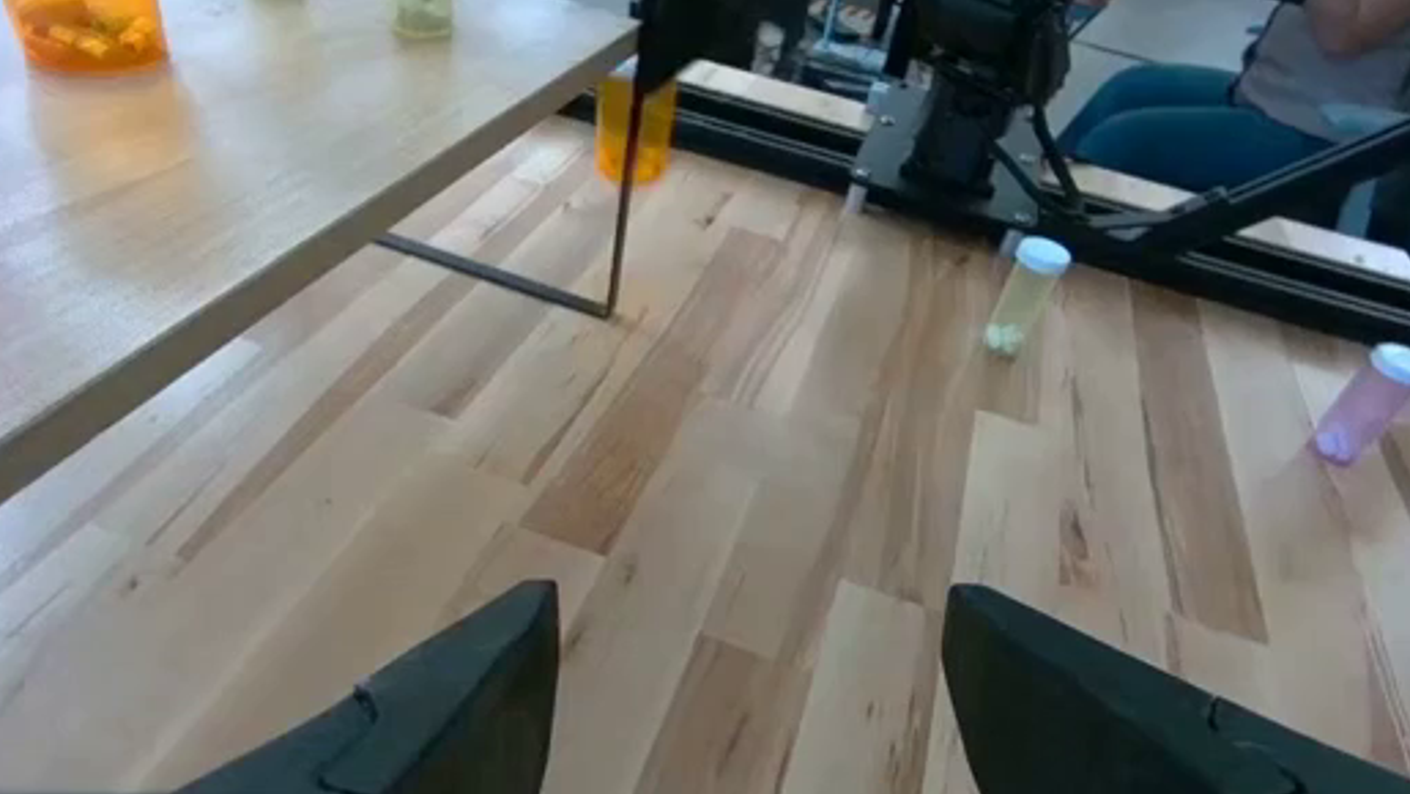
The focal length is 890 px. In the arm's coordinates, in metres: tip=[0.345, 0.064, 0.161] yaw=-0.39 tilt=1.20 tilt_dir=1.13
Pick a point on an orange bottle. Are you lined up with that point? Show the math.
Orange bottle: pixel (88, 26)
Going straight down, the gripper lands: below the image
Error right in the image ~ -0.188 m
Error up in the image ~ 0.211 m
Image right, in the arm's axes = (cos(yaw), sin(yaw)) = (cos(-0.39), sin(-0.39)) = (0.925, -0.380)
Image up, in the arm's axes = (-sin(yaw), cos(yaw)) = (0.380, 0.925)
Move = error right * image right + error up * image up = -0.188 * (0.925, -0.380) + 0.211 * (0.380, 0.925) = (-0.094, 0.267) m
Target = tip + move = (0.345, 0.064) + (-0.094, 0.267) = (0.251, 0.331) m
Distance to move = sqrt((-0.094)**2 + 0.267**2) = 0.283 m
Lined up (within 0.02 m)? 0.283 >= 0.02, so no
